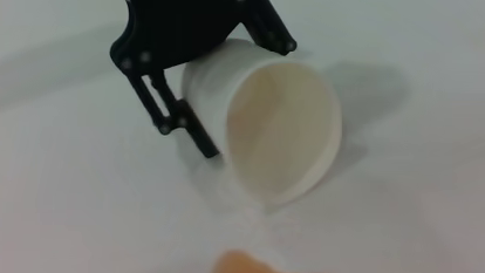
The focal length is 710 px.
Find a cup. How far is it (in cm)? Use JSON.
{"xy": [280, 132], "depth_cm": 38.9}
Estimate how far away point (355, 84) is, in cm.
44.2
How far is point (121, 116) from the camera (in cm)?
45.7
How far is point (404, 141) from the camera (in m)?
0.399
